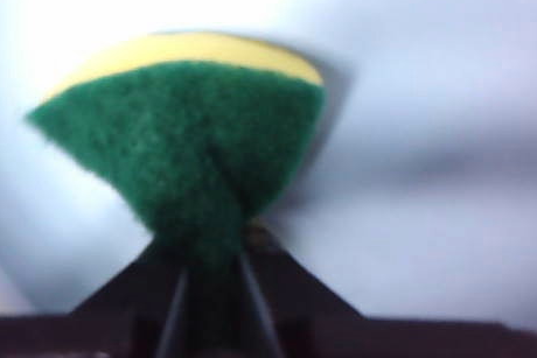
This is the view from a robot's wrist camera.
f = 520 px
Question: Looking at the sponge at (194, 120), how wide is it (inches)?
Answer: The estimated width of the sponge at (194, 120) is 2 in.

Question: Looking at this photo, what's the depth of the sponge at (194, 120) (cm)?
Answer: From the lens, the sponge at (194, 120) is about 12 cm away.

